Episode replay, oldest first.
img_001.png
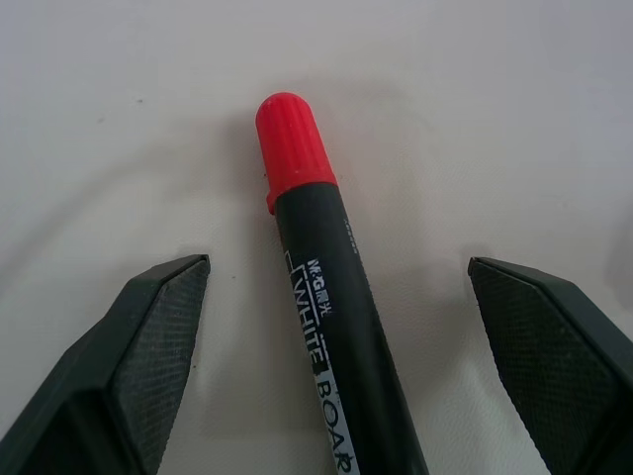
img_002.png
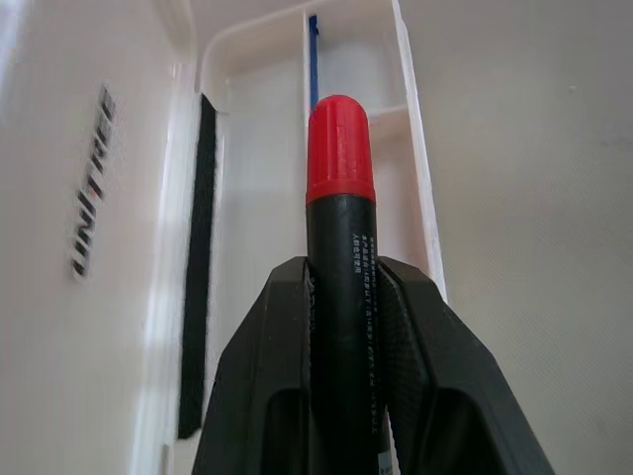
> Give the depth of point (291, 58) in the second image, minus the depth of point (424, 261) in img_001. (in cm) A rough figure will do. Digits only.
7
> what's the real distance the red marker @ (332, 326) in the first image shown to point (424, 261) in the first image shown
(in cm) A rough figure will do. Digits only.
4
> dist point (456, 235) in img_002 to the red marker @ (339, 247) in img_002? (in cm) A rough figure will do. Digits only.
5
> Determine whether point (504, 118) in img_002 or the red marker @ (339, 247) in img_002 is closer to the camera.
red marker @ (339, 247) in img_002
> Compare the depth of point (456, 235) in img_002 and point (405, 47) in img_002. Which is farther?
point (405, 47) in img_002
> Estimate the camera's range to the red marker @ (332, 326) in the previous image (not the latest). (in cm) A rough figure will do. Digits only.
8
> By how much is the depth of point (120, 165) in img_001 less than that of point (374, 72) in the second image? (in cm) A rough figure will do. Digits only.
4
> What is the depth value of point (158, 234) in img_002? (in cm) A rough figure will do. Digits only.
14
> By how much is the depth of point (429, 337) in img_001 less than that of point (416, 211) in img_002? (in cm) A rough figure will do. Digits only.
3
